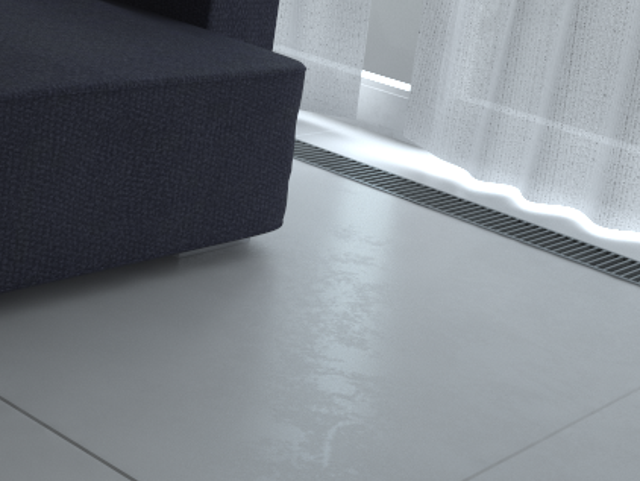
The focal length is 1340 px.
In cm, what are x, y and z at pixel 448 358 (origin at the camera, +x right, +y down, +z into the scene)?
(17, 15, 179)

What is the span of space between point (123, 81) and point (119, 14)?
36 centimetres

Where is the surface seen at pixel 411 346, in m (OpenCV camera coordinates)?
(0.12, 0.14, 1.81)

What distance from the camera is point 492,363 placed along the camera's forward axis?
1796 millimetres

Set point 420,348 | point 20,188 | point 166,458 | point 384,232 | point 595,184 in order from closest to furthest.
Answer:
point 166,458 → point 20,188 → point 420,348 → point 384,232 → point 595,184

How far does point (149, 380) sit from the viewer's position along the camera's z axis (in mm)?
1622

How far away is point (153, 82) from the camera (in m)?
1.78

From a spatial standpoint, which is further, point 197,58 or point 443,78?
point 443,78

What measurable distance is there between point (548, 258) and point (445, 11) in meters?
0.61

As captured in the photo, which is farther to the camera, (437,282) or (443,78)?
(443,78)

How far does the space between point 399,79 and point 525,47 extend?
458mm

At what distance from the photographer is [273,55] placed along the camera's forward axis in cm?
203

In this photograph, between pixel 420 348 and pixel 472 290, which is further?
pixel 472 290

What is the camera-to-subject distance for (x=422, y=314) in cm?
193

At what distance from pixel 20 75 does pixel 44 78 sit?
30mm

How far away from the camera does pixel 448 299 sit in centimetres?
200

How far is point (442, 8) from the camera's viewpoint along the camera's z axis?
2608 millimetres

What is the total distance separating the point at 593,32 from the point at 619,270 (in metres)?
0.45

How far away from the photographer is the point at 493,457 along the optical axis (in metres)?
1.54

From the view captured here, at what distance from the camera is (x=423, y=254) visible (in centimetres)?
218

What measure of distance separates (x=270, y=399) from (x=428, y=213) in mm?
857

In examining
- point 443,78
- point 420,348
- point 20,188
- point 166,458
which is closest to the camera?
point 166,458

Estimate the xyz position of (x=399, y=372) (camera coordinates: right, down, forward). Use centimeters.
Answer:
(10, 16, 173)
